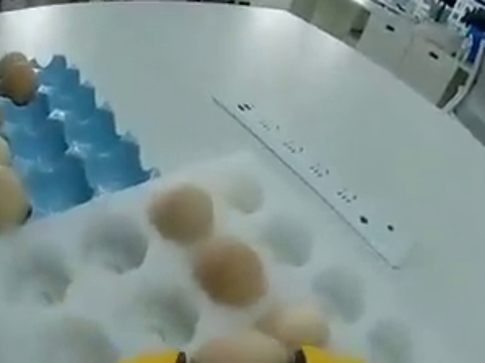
To slide the brown egg located at 181,212 horizontally in the image until it touches the white power strip, which way does the brown egg located at 181,212 move, left or right? -> Right.
In a mirror-image copy of the picture, is the white power strip farther right than the brown egg located at 181,212? -> No.
